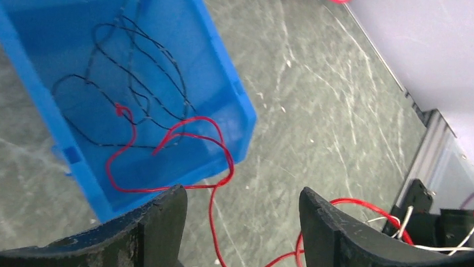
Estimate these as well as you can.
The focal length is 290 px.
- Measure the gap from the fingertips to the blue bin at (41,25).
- Approximately 28.1 centimeters.
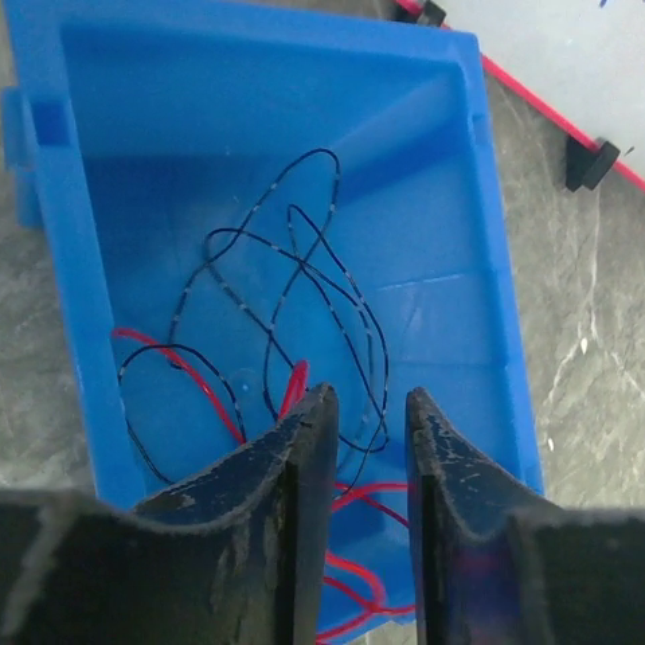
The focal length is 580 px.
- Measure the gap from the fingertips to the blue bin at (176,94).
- Approximately 12.4 centimeters.
